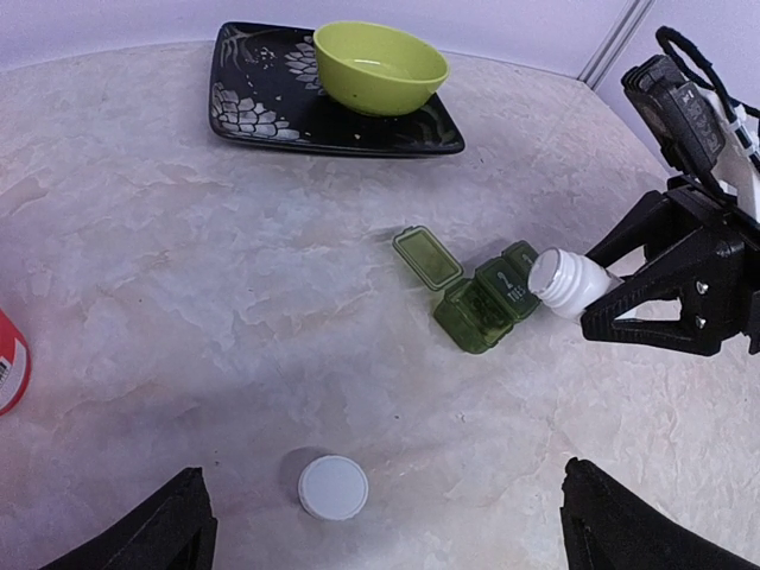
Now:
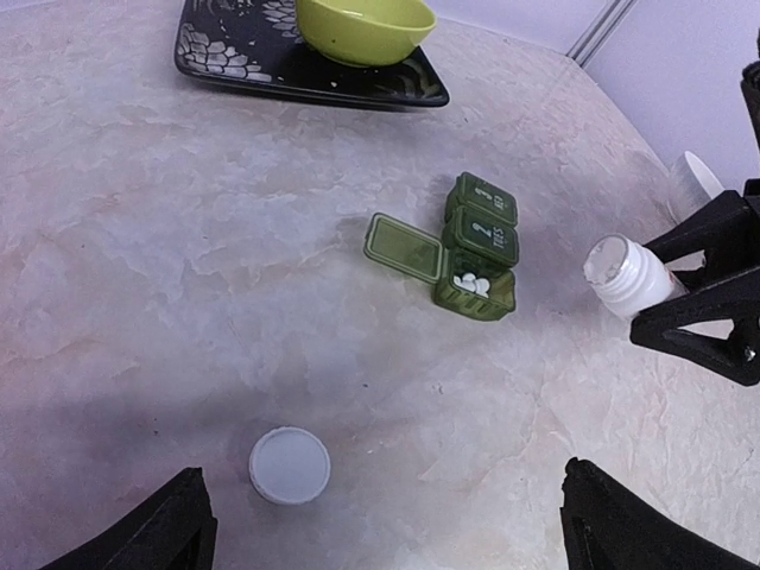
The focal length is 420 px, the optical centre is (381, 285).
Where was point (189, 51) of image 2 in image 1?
[222, 112]
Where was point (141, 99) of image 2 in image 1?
[180, 157]
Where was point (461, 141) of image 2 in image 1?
[477, 183]
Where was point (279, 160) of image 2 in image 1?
[312, 215]
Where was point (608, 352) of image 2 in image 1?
[619, 375]
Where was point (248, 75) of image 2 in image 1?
[278, 132]
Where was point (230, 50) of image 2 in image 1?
[259, 106]
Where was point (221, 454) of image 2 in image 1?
[274, 479]
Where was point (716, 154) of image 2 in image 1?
hidden
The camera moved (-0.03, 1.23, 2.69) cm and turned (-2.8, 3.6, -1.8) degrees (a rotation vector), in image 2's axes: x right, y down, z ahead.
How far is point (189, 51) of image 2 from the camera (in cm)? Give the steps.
In image 1: (222, 112)
Lens distortion: too large to triangulate
Estimated depth ≈ 21.6 cm
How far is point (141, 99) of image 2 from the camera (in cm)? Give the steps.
In image 1: (180, 157)
Lens distortion: too large to triangulate
Estimated depth ≈ 21.4 cm
